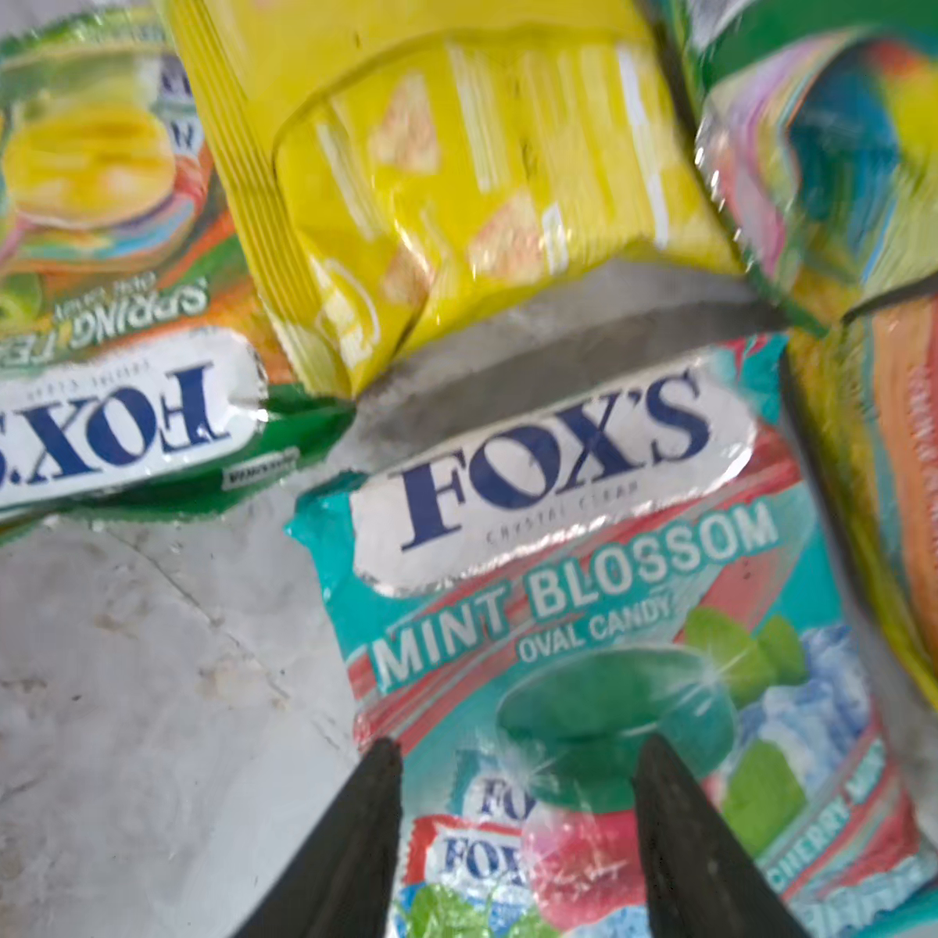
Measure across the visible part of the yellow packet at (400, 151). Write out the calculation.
Physical span ≈ 10.8 cm
Edge pixels: (232, 206), (659, 68)
Apparent span = √((659 − 232)² + (206 − 68)²) = 449 px
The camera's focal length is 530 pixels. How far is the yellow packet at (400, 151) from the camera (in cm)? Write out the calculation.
Depth = focal length × physical span / apparent span = 530 × 10.8 / 449 = 12.7 cm
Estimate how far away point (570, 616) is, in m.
0.122
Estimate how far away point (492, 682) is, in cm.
12.1
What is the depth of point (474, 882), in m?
0.117
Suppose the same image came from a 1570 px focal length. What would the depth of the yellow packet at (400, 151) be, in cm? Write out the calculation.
Depth = focal length × physical span / apparent span = 1570 × 10.8 / 449 = 37.8 cm
